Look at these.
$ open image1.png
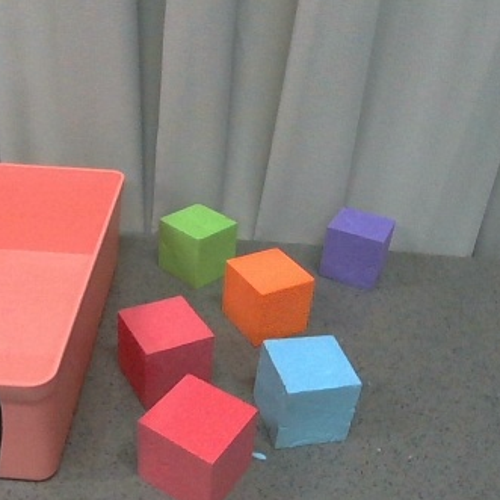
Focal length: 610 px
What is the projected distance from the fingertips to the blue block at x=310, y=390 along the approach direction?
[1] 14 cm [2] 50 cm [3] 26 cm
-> 3
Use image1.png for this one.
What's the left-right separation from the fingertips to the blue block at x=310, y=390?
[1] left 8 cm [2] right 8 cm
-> 2
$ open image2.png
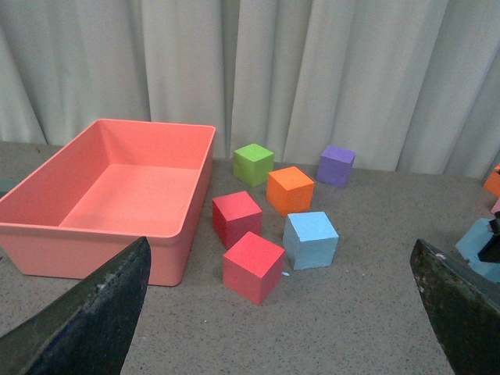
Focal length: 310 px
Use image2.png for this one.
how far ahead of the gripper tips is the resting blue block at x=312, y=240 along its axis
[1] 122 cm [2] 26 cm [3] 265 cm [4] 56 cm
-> 2
